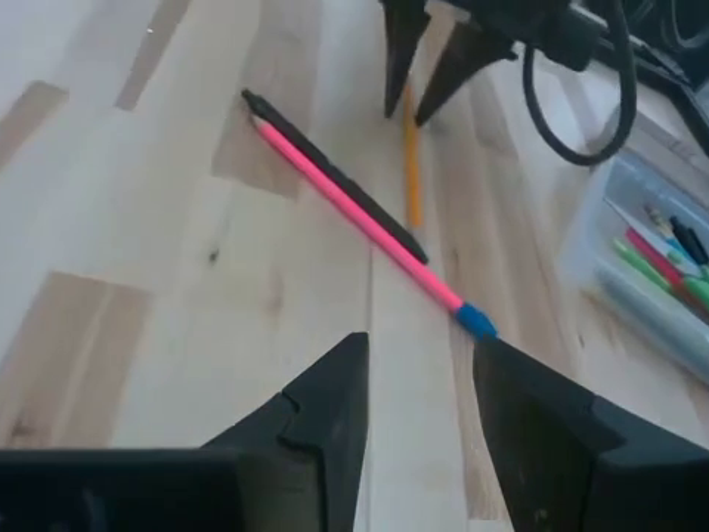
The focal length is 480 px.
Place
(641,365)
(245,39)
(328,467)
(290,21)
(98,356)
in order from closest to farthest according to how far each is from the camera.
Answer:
(328,467), (98,356), (641,365), (245,39), (290,21)

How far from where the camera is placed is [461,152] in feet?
1.138

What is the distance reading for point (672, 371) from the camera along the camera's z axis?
297mm

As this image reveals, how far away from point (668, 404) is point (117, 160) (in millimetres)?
331

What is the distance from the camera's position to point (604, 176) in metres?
0.331

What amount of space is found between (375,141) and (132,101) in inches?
5.62

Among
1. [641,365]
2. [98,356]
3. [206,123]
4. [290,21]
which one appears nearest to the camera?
[98,356]

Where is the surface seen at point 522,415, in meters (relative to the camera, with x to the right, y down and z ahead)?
(0.028, 0.025, 0.077)

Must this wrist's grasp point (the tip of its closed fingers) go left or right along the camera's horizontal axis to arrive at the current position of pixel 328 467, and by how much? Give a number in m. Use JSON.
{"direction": "left", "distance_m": 0.019}

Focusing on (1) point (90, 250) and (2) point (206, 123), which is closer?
(1) point (90, 250)

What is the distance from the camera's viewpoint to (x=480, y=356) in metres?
0.101

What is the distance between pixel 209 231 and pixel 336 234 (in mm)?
64

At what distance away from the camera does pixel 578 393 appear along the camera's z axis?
0.074m

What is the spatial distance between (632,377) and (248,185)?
0.815ft

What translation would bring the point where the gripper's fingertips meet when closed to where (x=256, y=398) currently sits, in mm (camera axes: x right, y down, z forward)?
(-54, 32, 80)

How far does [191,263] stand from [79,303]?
45mm

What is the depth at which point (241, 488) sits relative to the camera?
0.036 metres

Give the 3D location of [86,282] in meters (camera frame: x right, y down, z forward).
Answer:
(-0.103, 0.007, 0.190)

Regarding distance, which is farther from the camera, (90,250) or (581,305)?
(581,305)

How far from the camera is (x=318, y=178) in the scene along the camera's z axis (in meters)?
0.266

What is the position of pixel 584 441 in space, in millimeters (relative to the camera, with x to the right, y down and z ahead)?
(29, 22, 59)

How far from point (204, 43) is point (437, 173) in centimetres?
16.9

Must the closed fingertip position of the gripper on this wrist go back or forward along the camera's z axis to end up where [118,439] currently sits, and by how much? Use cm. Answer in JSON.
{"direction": "forward", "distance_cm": 5.5}

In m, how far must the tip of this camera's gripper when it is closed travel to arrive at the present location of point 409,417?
0.111

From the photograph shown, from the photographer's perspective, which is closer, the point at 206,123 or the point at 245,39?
the point at 206,123

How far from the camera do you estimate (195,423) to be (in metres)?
0.175

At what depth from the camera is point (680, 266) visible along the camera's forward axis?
12.61 inches
